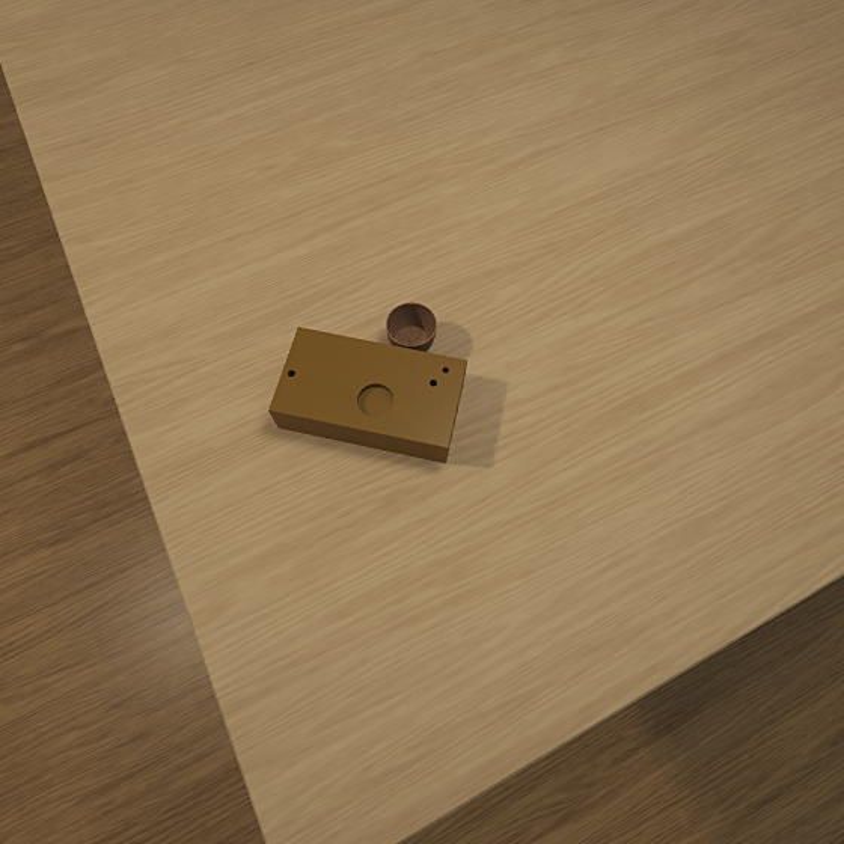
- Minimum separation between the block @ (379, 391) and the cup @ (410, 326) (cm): 0.5
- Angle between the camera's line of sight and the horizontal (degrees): 67
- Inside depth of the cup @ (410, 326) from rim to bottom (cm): 3.1
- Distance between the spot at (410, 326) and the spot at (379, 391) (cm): 9.3
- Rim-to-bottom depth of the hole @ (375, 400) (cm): 0.6
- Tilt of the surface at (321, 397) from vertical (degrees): 90
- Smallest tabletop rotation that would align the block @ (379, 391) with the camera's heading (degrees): 78
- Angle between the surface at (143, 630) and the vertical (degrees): 90
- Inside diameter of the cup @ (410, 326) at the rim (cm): 4.4
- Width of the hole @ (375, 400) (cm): 3.1
